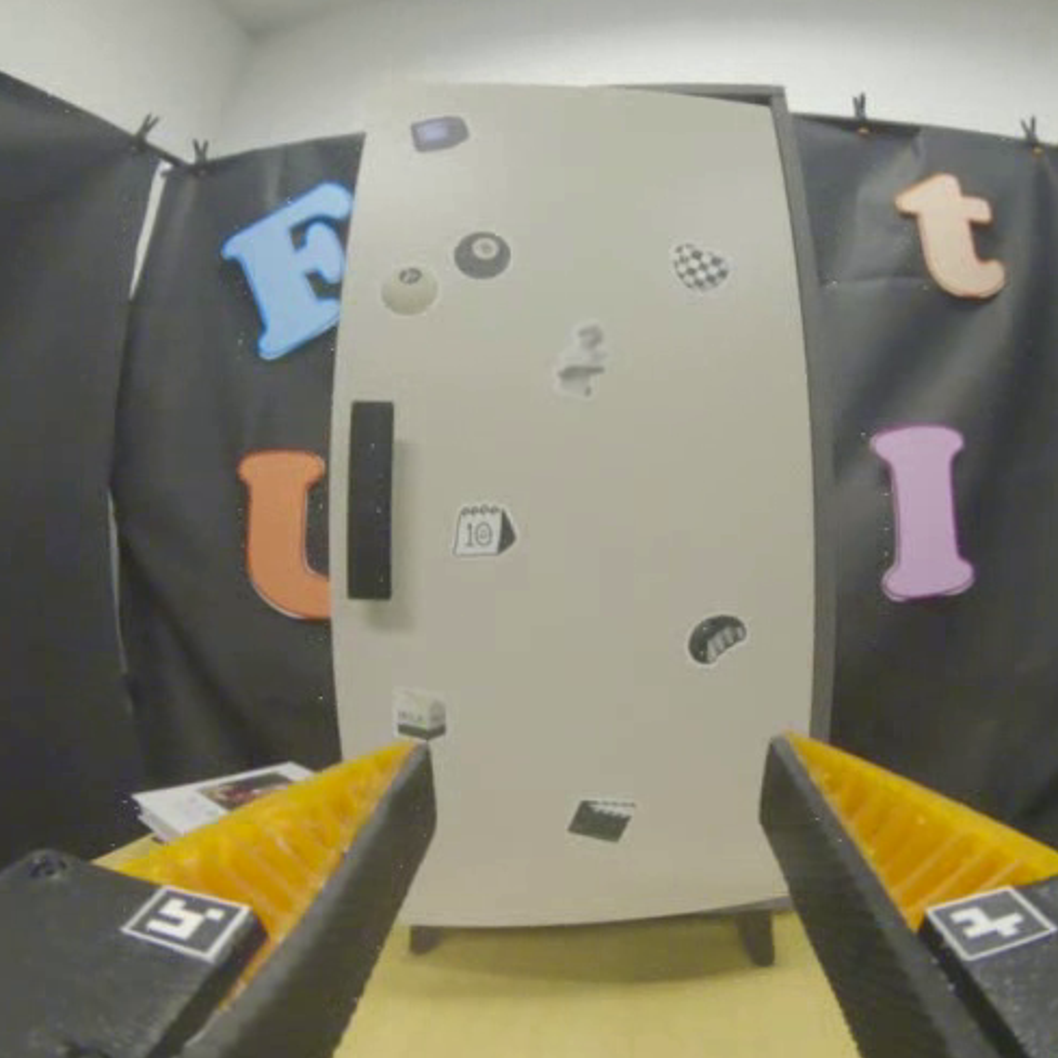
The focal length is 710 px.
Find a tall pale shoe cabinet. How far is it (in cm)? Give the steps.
Location: (587, 548)
Endpoints: (329, 506), (814, 506)
Size in the image = 814 - 329 = 485 px
Real size ≈ 34.5 cm
Distance = focal length * real size / size in the image = 710 * 34.5 / 485 = 50.5 cm
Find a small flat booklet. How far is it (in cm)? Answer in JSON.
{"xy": [219, 797], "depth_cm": 72.3}
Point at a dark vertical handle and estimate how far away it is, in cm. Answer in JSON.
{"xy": [371, 500], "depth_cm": 45.1}
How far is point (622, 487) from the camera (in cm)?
49.5
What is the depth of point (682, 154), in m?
0.530
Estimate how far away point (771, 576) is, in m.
0.502
